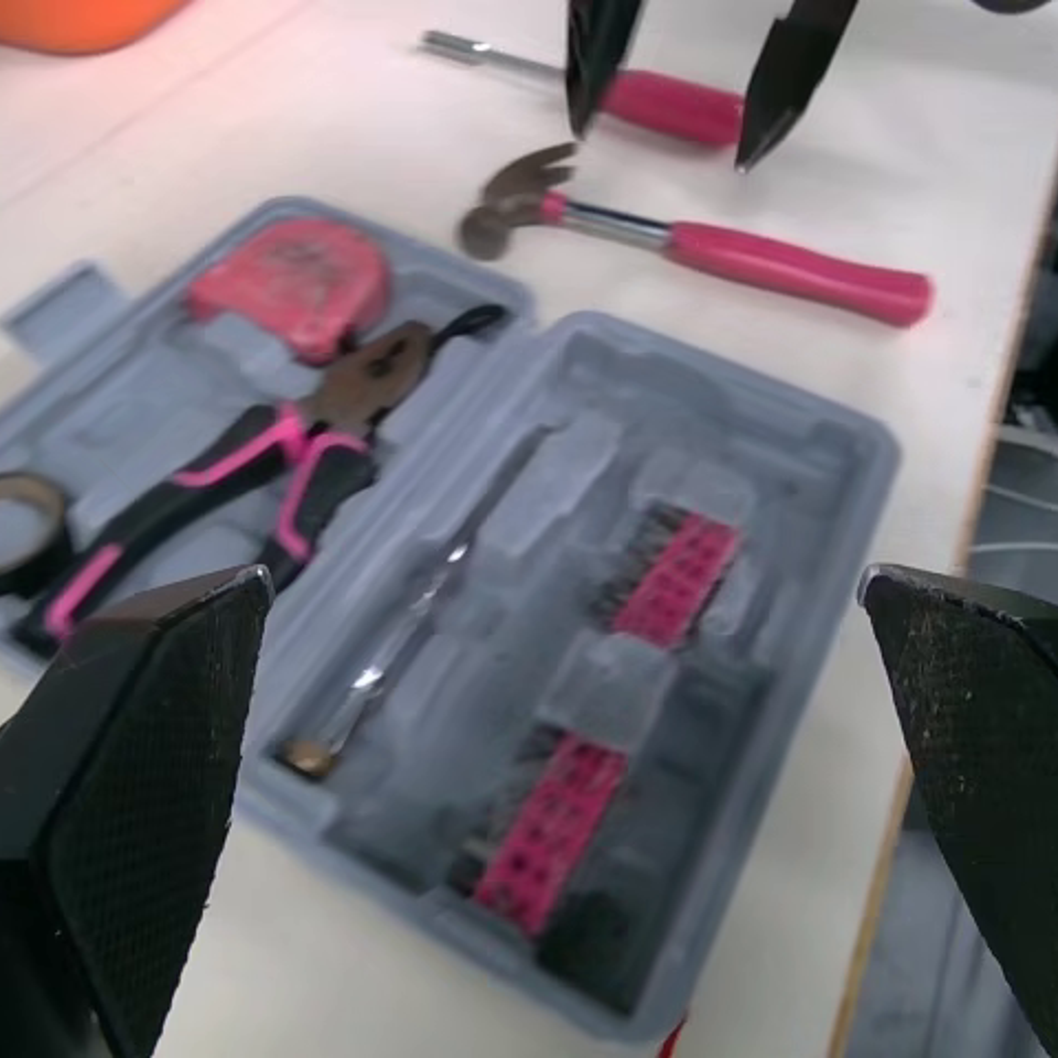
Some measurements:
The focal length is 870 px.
**Question:** What depth would a depth sensor at the camera report for the pink tape measure at (307, 276)? (Unit: inches) A rough figure will do. Leave out the unit.
**Answer:** 12

**Question:** What depth would a depth sensor at the camera report for the pink-and-black pliers? (Unit: inches) A rough figure will do. Leave out the unit.
**Answer:** 11

**Question:** What depth would a depth sensor at the camera report for the pink-handled screwdriver at (679, 109)? (Unit: inches) A rough figure will do. Leave out the unit.
**Answer:** 16

**Question:** Can the hand, opened 4 inches, get around the pink tape measure at (307, 276)? True or false?
**Answer:** True

